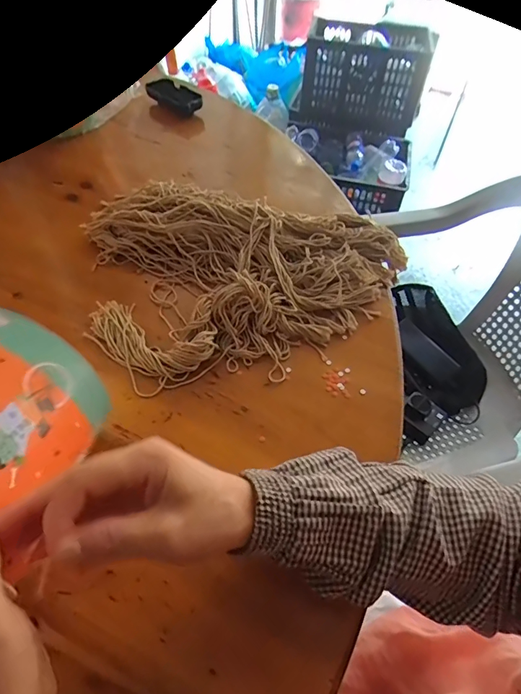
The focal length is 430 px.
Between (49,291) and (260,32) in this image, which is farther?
(260,32)

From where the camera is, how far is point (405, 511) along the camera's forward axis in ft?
0.917

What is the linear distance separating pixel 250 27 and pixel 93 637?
2.700 m

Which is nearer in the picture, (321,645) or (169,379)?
(321,645)

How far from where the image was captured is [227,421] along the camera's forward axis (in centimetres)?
39.3

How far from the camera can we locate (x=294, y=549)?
0.852 feet

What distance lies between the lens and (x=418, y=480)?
0.302 m

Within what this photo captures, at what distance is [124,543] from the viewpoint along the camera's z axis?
8.70 inches

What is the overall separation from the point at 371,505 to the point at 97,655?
8.23 inches

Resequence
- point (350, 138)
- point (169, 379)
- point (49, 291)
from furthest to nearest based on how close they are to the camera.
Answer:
1. point (350, 138)
2. point (49, 291)
3. point (169, 379)

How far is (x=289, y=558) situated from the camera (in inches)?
10.47

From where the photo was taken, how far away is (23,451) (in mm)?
256

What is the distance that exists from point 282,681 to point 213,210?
0.449 metres

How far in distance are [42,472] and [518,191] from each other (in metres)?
0.777

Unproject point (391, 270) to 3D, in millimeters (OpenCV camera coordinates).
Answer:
(161, -94, 529)

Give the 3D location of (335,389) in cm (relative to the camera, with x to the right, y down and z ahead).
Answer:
(7.2, 4.1, 41.7)

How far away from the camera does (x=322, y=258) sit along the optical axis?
1.612 ft

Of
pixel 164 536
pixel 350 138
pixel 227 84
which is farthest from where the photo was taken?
pixel 227 84

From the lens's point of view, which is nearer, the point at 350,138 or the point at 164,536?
the point at 164,536

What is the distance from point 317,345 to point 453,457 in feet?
1.551

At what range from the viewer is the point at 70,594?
312 mm

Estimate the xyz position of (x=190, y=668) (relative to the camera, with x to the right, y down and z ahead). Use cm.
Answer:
(-4.7, 21.4, 28.5)

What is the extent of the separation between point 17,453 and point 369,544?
22.1 centimetres
